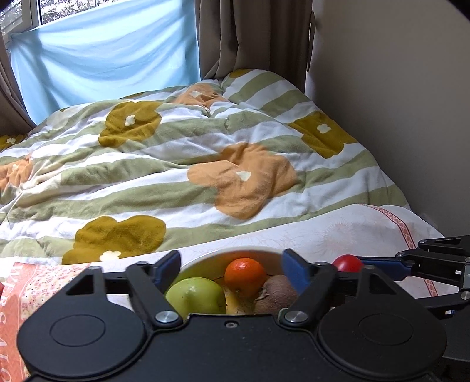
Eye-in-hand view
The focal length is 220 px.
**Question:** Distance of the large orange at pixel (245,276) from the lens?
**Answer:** Depth: 18.6 cm.

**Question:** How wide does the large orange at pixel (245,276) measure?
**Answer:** Maybe 3.6 cm.

